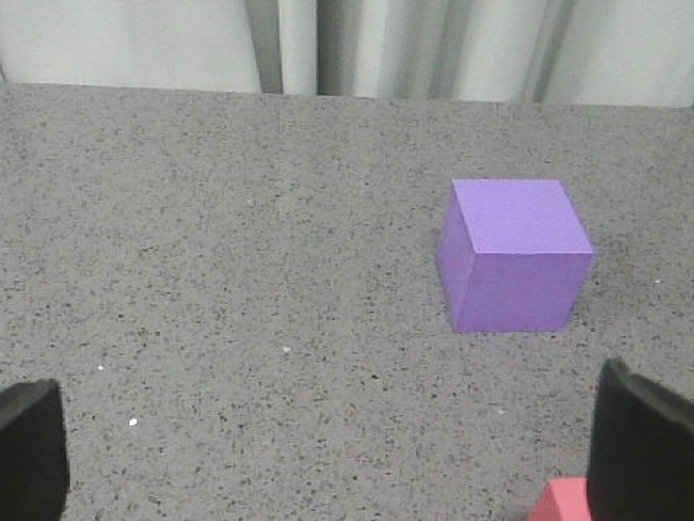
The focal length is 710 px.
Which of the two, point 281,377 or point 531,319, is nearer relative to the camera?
point 281,377

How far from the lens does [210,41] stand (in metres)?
0.53

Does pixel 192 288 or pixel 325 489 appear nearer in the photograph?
pixel 325 489

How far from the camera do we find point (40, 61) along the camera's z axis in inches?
21.42

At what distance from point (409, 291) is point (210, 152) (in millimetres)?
185

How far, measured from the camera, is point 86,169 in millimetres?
477

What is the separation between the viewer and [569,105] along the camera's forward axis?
581mm

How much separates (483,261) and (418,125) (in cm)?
21.4

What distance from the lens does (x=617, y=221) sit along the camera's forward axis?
477mm

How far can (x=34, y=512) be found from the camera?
8.6cm

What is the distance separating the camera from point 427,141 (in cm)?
52.9

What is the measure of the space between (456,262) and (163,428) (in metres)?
0.17

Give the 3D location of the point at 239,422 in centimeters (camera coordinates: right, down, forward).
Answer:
(-5.2, 7.8, 34.4)

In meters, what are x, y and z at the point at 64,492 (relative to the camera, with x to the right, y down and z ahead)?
(-0.037, 0.031, 0.094)

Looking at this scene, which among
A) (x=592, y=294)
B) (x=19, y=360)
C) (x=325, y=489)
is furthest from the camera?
(x=592, y=294)

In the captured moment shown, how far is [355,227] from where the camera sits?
453mm

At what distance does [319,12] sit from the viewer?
55.5cm

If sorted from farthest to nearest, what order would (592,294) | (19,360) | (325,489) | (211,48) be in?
(211,48)
(592,294)
(19,360)
(325,489)

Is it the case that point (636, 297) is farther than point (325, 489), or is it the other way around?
point (636, 297)

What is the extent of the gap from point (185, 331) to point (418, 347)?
0.13m

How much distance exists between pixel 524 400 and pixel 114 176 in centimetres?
29.7

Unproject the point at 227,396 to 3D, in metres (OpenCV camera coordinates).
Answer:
(-0.060, 0.068, 0.354)

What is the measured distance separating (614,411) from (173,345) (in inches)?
12.19
